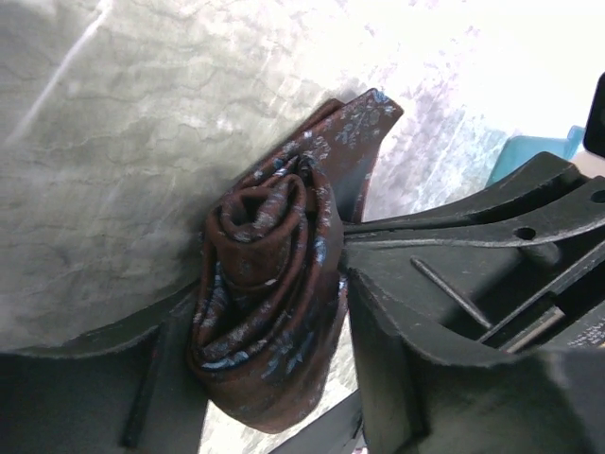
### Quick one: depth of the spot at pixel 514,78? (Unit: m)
0.424 m

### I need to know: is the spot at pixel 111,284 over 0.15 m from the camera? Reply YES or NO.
NO

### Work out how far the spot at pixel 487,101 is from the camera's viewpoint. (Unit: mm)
370 mm

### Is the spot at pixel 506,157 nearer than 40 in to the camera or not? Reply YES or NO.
YES

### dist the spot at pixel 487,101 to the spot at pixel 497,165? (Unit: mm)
192 mm

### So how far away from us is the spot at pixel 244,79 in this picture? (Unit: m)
0.124 m

